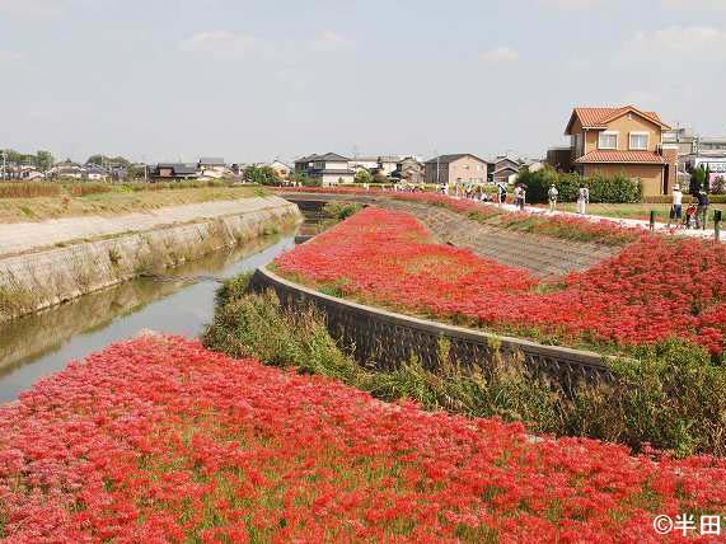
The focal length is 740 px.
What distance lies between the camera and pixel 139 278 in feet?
131

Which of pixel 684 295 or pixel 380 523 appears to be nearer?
pixel 380 523

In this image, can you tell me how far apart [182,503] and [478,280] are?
1525 cm

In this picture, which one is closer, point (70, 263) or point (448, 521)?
point (448, 521)

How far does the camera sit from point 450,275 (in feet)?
81.2

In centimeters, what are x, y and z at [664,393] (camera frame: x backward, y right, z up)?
(-1143, 461, -186)

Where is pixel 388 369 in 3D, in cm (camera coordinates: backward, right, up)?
(-1665, 57, -217)

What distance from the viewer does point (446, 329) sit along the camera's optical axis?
15501 mm

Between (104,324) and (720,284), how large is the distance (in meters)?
21.4

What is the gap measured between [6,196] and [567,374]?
42.9 metres

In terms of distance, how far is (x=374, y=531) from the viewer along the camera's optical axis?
8158mm

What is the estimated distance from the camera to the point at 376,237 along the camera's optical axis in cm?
3866

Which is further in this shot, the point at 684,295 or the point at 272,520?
the point at 684,295

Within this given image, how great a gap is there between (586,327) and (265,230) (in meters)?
59.5

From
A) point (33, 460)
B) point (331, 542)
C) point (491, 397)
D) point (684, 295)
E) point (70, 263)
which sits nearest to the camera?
point (331, 542)

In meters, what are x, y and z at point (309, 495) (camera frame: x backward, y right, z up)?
(-9.20, -0.66, -2.76)

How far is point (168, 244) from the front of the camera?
47572 mm

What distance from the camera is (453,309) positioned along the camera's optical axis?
17599 millimetres

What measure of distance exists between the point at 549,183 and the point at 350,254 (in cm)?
2763

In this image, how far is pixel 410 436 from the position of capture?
11.1m

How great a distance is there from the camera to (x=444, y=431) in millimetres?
11262

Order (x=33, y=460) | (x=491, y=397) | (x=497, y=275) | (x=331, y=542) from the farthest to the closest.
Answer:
(x=497, y=275), (x=491, y=397), (x=33, y=460), (x=331, y=542)

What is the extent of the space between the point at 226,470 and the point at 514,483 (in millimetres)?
3885
